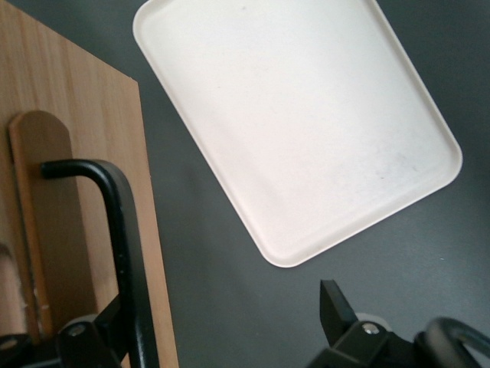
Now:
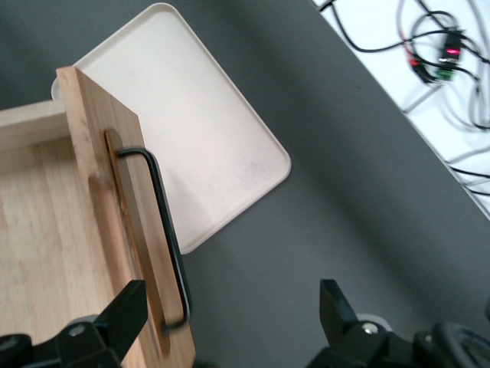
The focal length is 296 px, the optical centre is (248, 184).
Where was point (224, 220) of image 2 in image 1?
[347, 231]
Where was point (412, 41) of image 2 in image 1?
out of view
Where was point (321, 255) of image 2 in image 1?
[481, 300]
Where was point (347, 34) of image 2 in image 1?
out of view
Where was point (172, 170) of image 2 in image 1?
[284, 152]
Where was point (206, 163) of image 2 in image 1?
[333, 148]
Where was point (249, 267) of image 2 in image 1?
[371, 298]
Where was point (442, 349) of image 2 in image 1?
on the gripper
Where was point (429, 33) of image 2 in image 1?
out of view
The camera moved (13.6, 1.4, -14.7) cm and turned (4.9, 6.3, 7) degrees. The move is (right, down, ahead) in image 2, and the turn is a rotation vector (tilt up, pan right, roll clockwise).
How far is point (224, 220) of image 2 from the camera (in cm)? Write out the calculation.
Match in image 1: (347, 231)
Lens distortion: small
With the camera's turn undone = (347, 231) rotated by (-4.9, -6.3, -7) degrees = (320, 245)
Disparity in x = 320 - 224 = 96 px
Pixels from centre = 320 - 248 = 72 px
Depth = (focal length * move right - pixels from centre * move ahead) / disparity = (296 * 13.6 - 72 * (-14.7)) / 96 = (4025.6 - (-1058.4)) / 96 = 5084 / 96 = 53.0 cm
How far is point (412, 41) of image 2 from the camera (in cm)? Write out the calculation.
Match in image 1: out of view, so can't triangulate
Estimated depth ~ 52.9 cm
